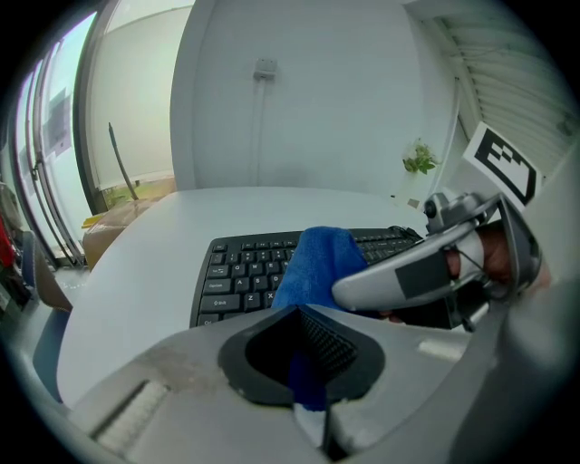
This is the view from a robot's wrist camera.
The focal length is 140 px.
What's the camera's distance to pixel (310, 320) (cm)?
8.5 centimeters

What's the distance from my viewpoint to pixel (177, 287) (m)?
0.129 meters

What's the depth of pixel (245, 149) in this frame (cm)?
51.2 centimeters

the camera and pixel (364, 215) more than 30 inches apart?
No

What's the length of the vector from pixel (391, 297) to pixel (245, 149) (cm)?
65.7 centimeters

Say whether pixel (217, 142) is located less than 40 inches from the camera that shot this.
Yes

